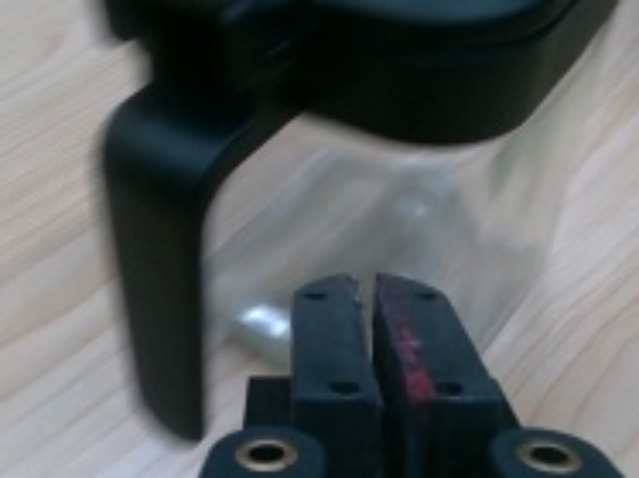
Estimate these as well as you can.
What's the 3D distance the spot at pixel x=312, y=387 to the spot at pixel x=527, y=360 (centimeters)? 20 centimeters.
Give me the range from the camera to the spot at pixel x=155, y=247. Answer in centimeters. 12 centimeters.
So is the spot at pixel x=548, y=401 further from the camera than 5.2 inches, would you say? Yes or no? Yes.
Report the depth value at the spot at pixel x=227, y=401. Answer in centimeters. 24 centimeters.
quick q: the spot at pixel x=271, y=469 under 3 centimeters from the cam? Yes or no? No.
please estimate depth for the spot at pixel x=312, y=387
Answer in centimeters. 8 centimeters.
